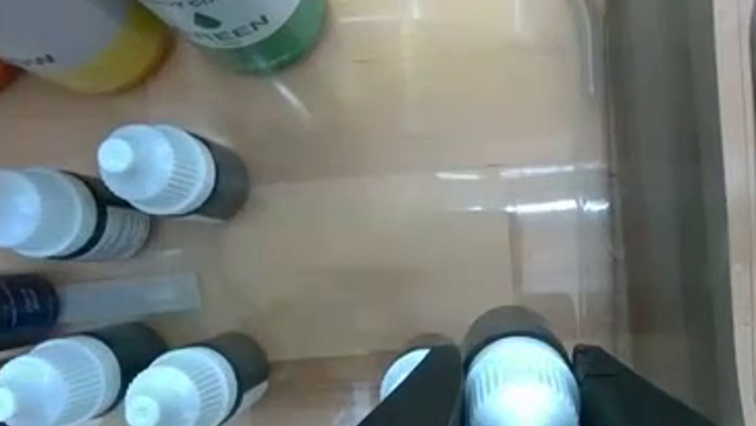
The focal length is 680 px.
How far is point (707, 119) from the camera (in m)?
0.15
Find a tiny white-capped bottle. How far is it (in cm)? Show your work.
Position in the image: (169, 171)
Endpoints: (169, 214), (178, 127)
Apparent size = sqrt((178 - 169)^2 + (214 - 127)^2) = 87 px
Actual size: about 1.7 cm
Depth = focal length * actual size / apparent size = 680 * 1.7 / 87 = 13.3 cm
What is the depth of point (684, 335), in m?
0.16
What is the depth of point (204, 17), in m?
0.13
